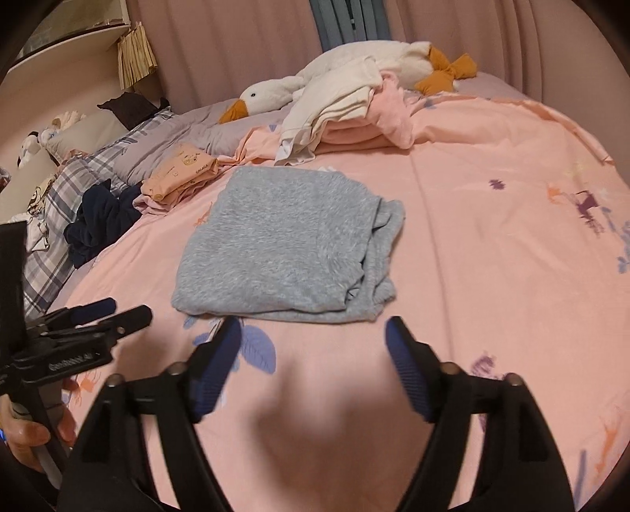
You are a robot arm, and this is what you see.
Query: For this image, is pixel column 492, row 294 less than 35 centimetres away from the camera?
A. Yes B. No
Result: A.
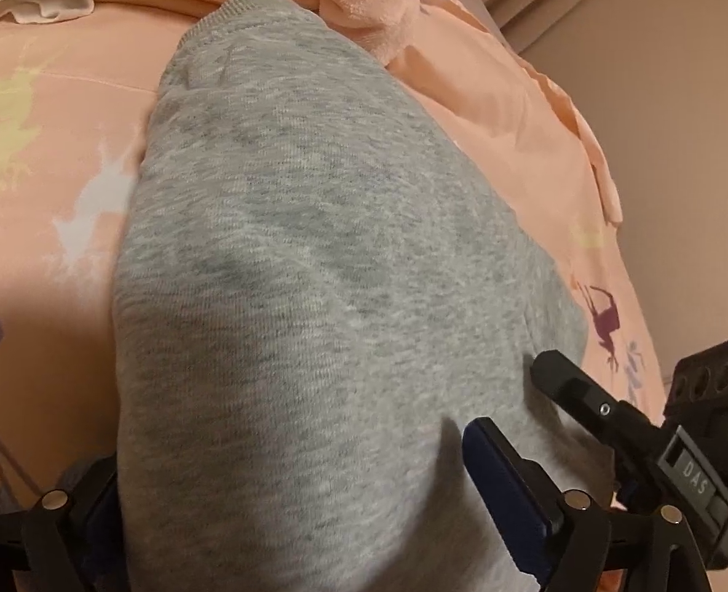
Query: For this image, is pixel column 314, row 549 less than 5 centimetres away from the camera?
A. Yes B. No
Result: B.
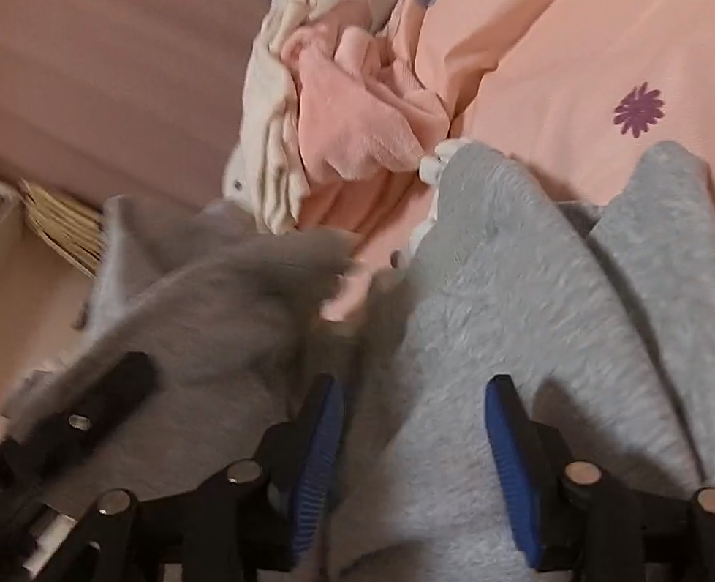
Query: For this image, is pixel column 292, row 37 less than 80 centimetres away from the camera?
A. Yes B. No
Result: A.
